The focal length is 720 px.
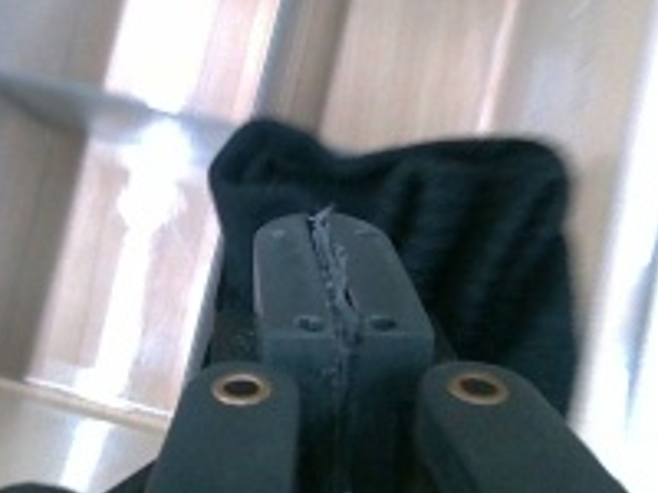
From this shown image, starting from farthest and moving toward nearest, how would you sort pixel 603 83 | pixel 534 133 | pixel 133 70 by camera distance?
pixel 133 70 → pixel 534 133 → pixel 603 83

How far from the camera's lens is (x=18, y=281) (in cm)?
18.2

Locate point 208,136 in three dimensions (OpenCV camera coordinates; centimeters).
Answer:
(-2.6, -2.4, 15.3)

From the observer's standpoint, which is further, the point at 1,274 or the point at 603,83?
the point at 1,274

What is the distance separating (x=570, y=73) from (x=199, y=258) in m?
0.098

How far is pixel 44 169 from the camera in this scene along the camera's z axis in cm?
18.4

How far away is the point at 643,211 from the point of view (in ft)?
0.374

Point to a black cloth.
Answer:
(488,248)

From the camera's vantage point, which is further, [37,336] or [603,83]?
[37,336]

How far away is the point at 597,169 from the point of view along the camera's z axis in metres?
0.128

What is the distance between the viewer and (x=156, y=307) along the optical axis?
0.185 meters

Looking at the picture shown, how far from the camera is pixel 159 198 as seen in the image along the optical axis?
0.186 m

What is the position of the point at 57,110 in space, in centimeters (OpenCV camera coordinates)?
(-6.3, -3.2, 15.9)

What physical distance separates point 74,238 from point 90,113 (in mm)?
42

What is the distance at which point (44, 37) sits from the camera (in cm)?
16.5

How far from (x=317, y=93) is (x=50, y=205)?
0.254 feet

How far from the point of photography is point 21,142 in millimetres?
167

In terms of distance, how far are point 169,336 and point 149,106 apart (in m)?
0.069
